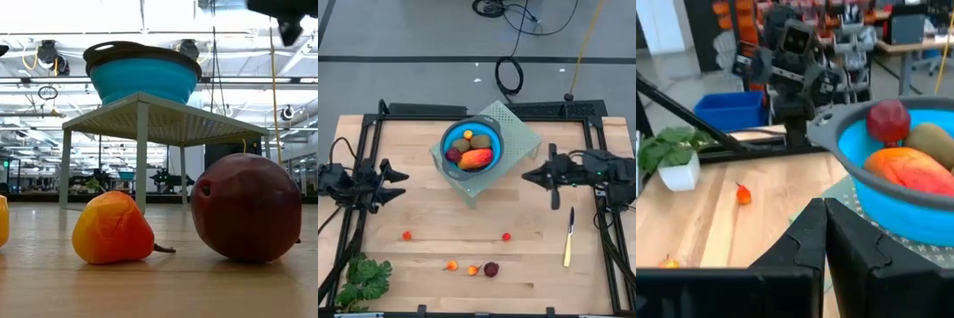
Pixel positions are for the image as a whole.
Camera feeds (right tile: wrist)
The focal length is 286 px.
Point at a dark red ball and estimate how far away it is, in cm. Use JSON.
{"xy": [889, 119], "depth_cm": 30.0}
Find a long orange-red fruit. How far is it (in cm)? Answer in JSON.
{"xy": [912, 170], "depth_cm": 25.4}
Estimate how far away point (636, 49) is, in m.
4.851
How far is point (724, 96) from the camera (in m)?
2.486
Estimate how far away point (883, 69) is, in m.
4.011
